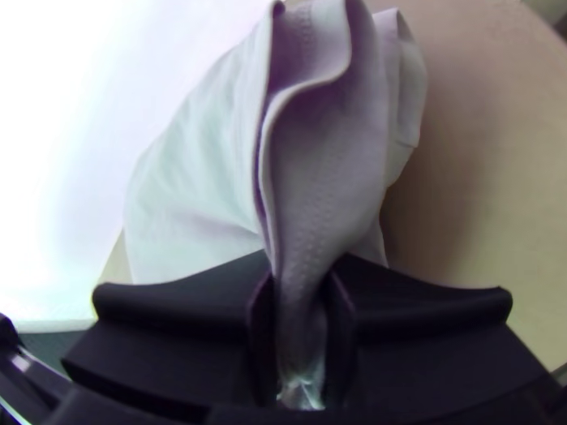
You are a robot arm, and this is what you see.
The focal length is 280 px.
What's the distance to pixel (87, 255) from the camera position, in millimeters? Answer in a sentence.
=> Seen from the camera, pixel (87, 255) lies at a depth of 494 mm.
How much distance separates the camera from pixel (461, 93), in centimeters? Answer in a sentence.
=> The distance from the camera to pixel (461, 93) is 10.4 cm.
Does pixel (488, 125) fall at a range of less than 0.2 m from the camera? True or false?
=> true
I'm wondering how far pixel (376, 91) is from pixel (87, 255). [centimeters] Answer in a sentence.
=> The estimated distance from pixel (376, 91) to pixel (87, 255) is 63.5 cm.
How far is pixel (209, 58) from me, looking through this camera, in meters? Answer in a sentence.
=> From where the picture was taken, pixel (209, 58) is about 0.241 m away.
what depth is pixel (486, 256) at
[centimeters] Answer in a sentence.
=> From the viewpoint of this photo, pixel (486, 256) is 10.1 cm away.
